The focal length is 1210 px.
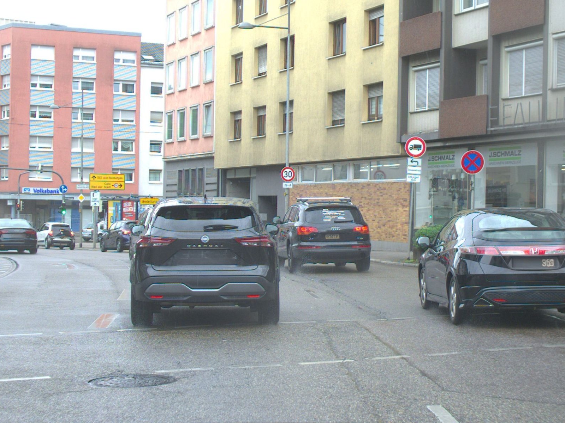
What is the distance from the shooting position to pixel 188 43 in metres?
68.5

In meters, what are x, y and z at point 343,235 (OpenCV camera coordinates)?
(1.42, 0.55, 27.94)

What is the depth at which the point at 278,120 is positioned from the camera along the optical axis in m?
53.9

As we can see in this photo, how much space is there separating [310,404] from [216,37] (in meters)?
55.8

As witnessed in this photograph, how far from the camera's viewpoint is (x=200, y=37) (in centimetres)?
6641

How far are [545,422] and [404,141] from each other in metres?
34.4

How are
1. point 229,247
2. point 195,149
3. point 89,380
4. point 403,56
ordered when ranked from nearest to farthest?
point 89,380 < point 229,247 < point 403,56 < point 195,149

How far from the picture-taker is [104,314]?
55.0 ft

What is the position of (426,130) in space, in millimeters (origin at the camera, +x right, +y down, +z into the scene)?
(4897, -2756, 41196)

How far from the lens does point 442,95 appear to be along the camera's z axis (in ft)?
133

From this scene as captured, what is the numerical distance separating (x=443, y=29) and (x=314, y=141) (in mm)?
11642

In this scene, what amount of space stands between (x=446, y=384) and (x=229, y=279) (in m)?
4.36

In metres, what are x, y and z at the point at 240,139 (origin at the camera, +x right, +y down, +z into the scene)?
(-2.06, -3.48, 58.90)

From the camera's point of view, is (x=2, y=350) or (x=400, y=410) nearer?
(x=400, y=410)

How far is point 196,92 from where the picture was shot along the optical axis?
2637 inches

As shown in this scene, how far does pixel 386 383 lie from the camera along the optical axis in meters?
10.1

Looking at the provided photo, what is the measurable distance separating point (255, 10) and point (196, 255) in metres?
44.4

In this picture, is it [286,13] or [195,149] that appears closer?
[286,13]

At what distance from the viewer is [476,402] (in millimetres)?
9188

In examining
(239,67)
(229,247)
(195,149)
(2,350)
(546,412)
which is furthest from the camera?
(195,149)

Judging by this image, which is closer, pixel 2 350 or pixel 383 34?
pixel 2 350

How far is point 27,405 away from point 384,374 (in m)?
3.25

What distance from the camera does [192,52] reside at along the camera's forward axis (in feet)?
222
